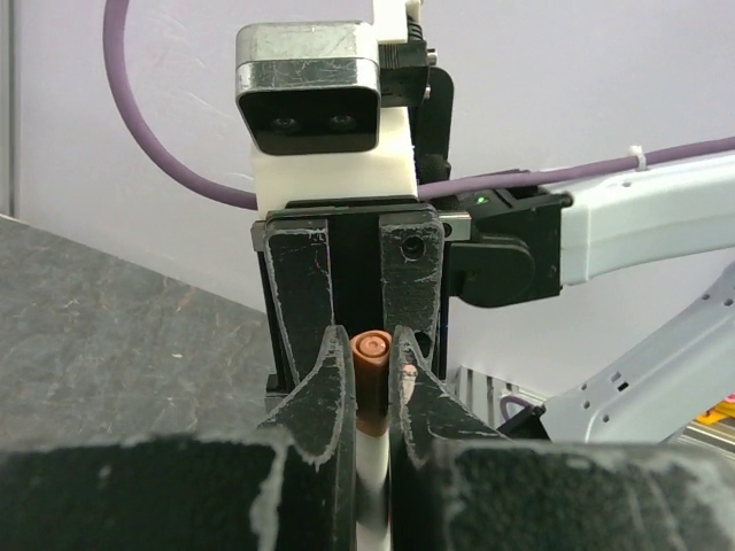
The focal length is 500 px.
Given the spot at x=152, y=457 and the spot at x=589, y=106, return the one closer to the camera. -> spot at x=152, y=457
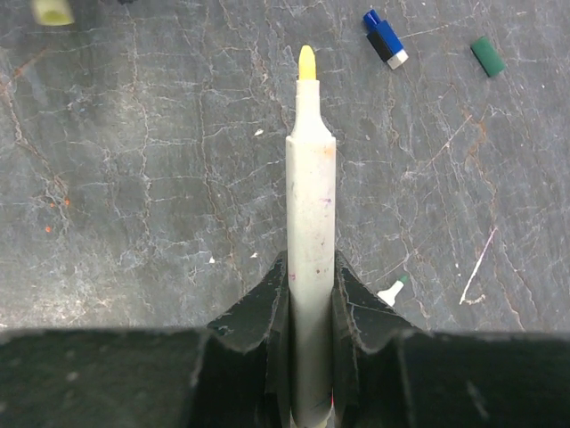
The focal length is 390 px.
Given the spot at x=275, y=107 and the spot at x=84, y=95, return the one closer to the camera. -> spot at x=84, y=95
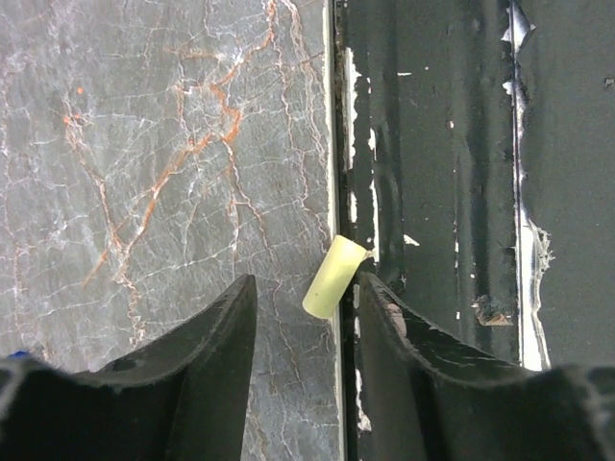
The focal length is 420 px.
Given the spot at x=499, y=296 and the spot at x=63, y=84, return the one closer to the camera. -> spot at x=499, y=296
